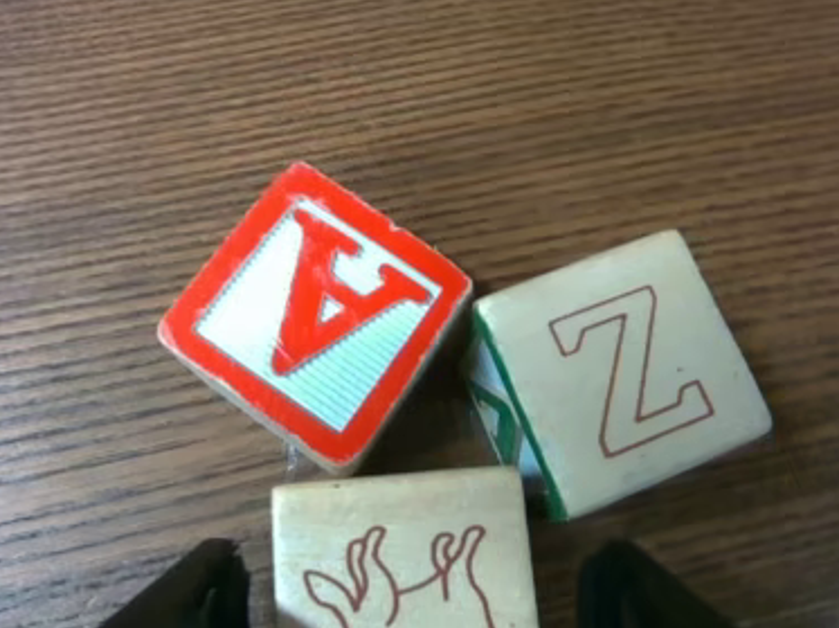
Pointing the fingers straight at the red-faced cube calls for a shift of 1.4cm to the left and 3.2cm up.
